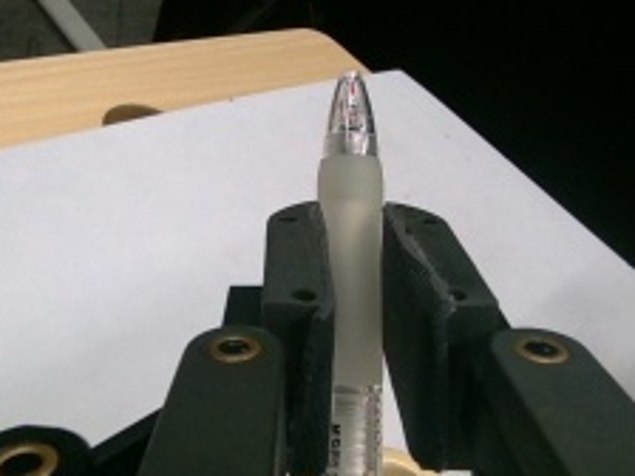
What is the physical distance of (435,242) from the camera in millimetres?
96

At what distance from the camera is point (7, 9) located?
1.51 metres

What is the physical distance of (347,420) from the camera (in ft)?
0.32

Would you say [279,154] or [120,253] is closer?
[120,253]

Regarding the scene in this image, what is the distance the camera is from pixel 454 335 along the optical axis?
0.08m

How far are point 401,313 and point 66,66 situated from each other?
0.38m

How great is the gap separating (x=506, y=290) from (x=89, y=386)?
0.830ft

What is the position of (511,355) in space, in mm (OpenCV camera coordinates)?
(23, 14, 72)

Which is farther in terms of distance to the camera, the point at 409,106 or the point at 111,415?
the point at 409,106

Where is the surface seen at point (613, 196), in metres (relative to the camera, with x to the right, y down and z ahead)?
(0.391, -0.054, 0.816)

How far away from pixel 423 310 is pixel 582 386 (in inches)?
0.95

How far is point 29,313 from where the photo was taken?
0.835 ft

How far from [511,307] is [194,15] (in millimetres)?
1193

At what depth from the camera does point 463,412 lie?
0.268 feet

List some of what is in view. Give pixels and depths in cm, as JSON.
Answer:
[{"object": "frosted grip", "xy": [352, 233], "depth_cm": 10.7}]

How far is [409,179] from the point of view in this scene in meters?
0.43

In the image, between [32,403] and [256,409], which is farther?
[32,403]

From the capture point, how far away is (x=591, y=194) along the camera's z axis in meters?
0.84
